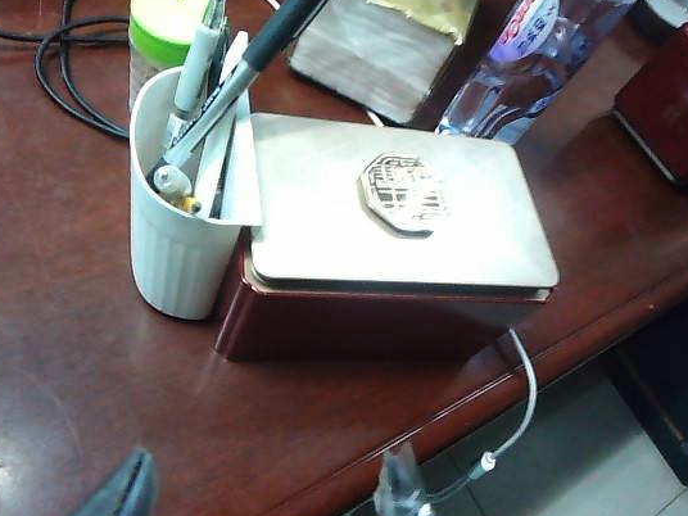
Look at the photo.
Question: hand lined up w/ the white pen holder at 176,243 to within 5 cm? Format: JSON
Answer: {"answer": false}

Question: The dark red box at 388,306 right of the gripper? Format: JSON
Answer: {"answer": true}

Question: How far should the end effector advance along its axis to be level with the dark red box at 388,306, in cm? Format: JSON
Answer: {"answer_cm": 15.2}

